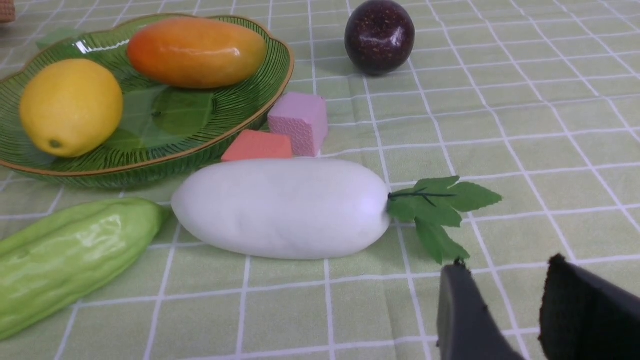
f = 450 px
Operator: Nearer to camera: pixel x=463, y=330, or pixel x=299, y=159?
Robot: pixel x=463, y=330
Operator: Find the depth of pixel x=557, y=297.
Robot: 10.8 centimeters
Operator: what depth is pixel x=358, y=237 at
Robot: 25.0 centimeters
